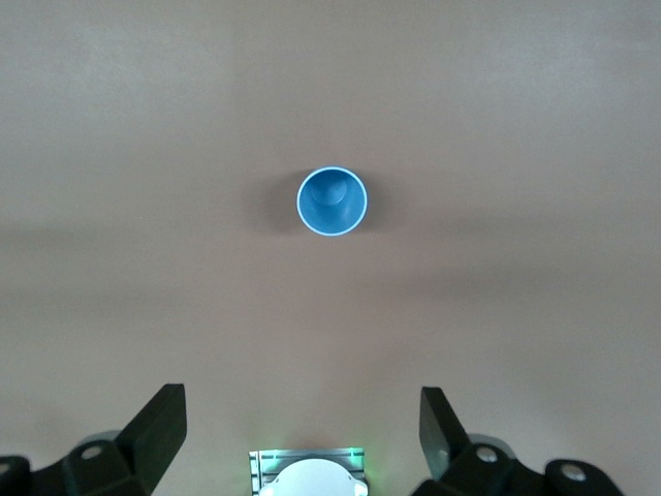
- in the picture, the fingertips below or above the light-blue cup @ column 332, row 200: Below
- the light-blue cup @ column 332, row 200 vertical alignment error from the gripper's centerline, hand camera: Up: 8.1 cm
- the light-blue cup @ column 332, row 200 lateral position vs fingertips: Right: 1.3 cm
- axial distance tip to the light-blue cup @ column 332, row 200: 39.9 cm
